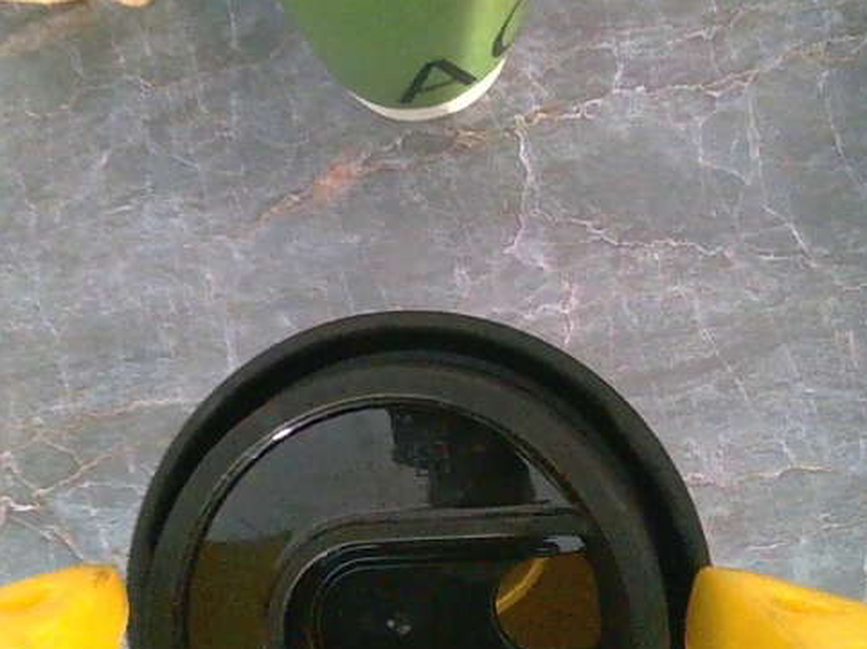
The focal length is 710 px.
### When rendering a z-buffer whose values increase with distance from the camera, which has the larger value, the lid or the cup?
The cup

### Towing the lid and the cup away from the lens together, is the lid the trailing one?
Yes

